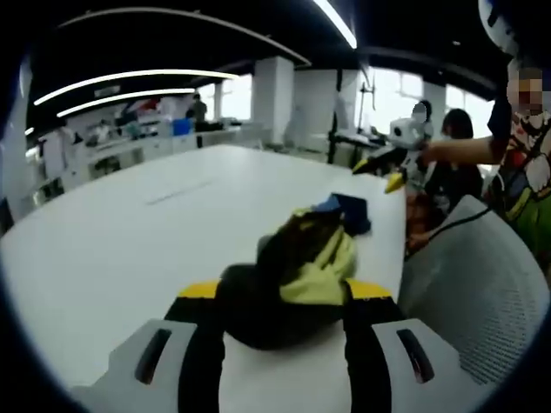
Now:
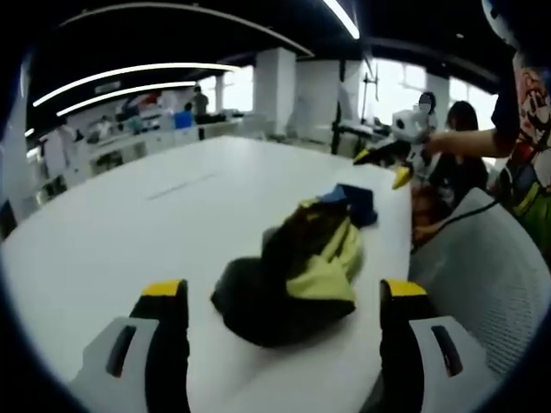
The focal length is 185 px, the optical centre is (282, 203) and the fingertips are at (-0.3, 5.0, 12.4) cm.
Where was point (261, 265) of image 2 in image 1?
[256, 271]
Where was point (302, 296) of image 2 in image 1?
[295, 301]
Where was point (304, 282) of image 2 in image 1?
[297, 288]
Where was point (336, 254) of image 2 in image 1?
[329, 261]
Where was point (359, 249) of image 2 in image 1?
[353, 256]
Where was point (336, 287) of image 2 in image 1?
[328, 293]
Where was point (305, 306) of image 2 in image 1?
[298, 310]
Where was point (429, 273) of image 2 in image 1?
[423, 280]
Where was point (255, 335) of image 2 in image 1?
[251, 338]
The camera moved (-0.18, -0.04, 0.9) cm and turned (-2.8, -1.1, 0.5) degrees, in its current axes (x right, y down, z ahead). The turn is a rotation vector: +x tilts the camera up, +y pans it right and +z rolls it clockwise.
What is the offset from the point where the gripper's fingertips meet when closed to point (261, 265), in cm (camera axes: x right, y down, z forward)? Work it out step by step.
In image 1: (256, 271)
Lens distortion: small
With the camera's turn undone = (256, 271) rotated by (2.8, 1.1, -0.5) degrees = (261, 261)
Parallax in y = 261 - 265 = -4 px, too small to triangulate
Estimated depth ≈ 18.1 cm
Right of the camera ≈ -2.2 cm
Down from the camera ≈ 6.3 cm
Offset = (right, down, depth) - fingertips = (-2.2, 6.3, 18.1) - (-0.3, 5.0, 12.4) = (-1.9, 1.3, 5.7) cm
Is that point where the fingertips would close? no
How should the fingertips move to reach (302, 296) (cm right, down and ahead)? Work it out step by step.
In image 1: (295, 301)
Lens distortion: small
With the camera's turn undone = (295, 301) rotated by (2.8, 1.1, -0.5) degrees = (299, 290)
Parallax in y = 290 - 296 = -6 px, too small to triangulate
Estimated depth ≈ 16.2 cm
Right of the camera ≈ 1.9 cm
Down from the camera ≈ 9.0 cm
Offset = (right, down, depth) - fingertips = (1.9, 9.0, 16.2) - (-0.3, 5.0, 12.4) = (2.2, 4.0, 3.8) cm
Is that point where the fingertips would close? no
